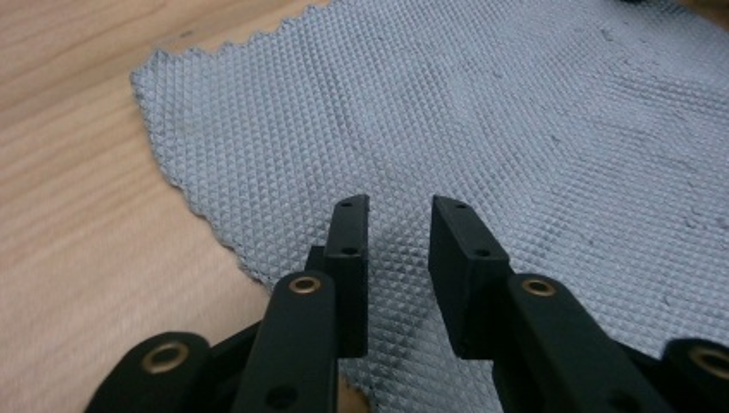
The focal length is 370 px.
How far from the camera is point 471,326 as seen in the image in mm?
74

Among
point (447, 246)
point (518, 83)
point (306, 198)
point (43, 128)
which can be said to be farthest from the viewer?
point (518, 83)

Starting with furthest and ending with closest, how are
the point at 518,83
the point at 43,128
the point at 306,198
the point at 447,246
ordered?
the point at 518,83 > the point at 43,128 > the point at 306,198 > the point at 447,246

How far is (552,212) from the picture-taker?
0.358 ft

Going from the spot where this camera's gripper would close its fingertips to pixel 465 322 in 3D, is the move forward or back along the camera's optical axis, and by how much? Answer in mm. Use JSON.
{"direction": "back", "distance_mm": 40}

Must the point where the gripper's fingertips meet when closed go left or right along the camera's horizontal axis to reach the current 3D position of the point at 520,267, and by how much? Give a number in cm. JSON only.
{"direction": "right", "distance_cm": 3.2}

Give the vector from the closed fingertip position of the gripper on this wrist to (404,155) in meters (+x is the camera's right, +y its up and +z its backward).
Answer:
(0.003, 0.024, -0.004)

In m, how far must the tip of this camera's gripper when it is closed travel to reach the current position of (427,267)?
0.019

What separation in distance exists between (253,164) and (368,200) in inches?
1.39

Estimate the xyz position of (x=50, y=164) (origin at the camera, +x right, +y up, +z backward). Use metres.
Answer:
(-0.100, 0.014, -0.117)

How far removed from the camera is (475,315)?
0.073 meters

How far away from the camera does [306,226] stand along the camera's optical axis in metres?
0.098

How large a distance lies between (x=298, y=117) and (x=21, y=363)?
97 millimetres

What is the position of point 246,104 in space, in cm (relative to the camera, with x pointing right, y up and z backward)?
(-3.8, 3.3, -12.1)

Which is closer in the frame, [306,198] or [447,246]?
[447,246]

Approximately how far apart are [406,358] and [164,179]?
9.2 centimetres

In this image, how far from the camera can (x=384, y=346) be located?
0.087 m

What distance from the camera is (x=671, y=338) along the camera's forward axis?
0.310 feet

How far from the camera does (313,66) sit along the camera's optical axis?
13.6cm

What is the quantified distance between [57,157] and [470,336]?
5.29 inches

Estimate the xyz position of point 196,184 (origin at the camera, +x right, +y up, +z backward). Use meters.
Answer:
(-0.053, 0.007, -0.117)

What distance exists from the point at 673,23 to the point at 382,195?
183mm

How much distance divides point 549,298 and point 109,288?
10.9 centimetres

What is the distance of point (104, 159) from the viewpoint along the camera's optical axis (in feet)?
0.393

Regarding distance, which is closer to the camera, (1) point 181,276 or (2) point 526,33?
(1) point 181,276

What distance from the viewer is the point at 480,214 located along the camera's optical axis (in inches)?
4.21

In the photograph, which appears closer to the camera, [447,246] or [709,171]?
[447,246]
